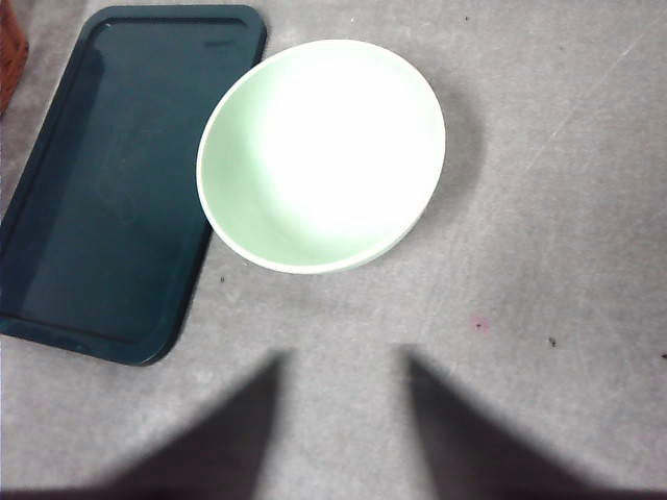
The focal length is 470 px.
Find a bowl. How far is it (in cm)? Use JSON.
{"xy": [323, 156], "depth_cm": 31.5}
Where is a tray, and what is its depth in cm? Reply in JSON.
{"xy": [115, 177], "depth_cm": 33.7}
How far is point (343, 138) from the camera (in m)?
0.308
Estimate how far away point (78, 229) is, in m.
0.330
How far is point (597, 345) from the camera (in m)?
0.244
